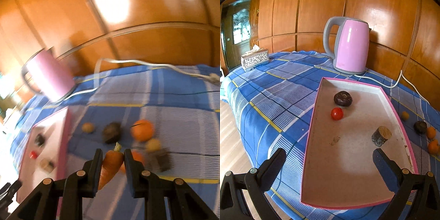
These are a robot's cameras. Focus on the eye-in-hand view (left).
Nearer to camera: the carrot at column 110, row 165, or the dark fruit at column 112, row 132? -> the carrot
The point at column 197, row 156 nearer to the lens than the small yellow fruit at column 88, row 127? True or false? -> true
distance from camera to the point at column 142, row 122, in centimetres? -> 19.1 centimetres
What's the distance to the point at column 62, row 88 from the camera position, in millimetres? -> 434 millimetres
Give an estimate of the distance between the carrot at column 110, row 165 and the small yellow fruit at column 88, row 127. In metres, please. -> 0.161 metres
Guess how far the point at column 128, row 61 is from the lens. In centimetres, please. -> 37.2 centimetres
